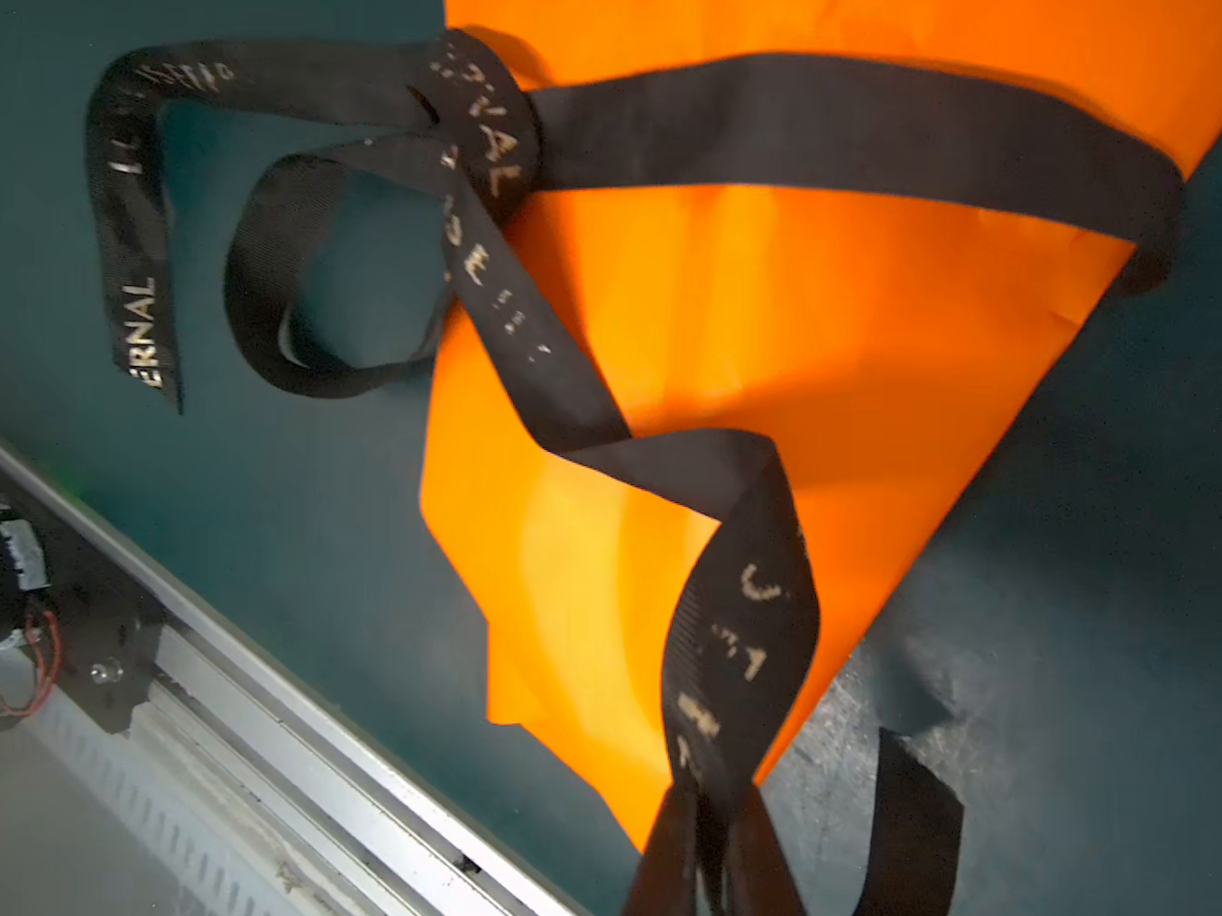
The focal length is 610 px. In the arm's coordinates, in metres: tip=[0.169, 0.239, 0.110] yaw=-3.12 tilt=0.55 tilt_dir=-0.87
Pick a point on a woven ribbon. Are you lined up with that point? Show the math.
Woven ribbon: pixel (846, 127)
Going straight down, the gripper lands at: (810, 628)
Offset right in the picture ≈ 0.016 m
Offset up in the picture ≈ 0.121 m
Picture right, in the arm's axes = (cos(yaw), sin(yaw)) = (cos(-3.12), sin(-3.12)) = (-1.000, -0.022)
Picture up, in the arm's axes = (-sin(yaw), cos(yaw)) = (0.022, -1.000)
Move = offset right · picture right + offset up · picture up = 0.016 · (-1.000, -0.022) + 0.121 · (0.022, -1.000) = (-0.013, -0.121) m
Goal = tip + move = (0.169, 0.239) + (-0.013, -0.121) = (0.156, 0.118) m
Distance to move = √((-0.013)² + (-0.121)²) = 0.122 m
Lined up (within 0.02 m)? 0.122 ≥ 0.02, so no
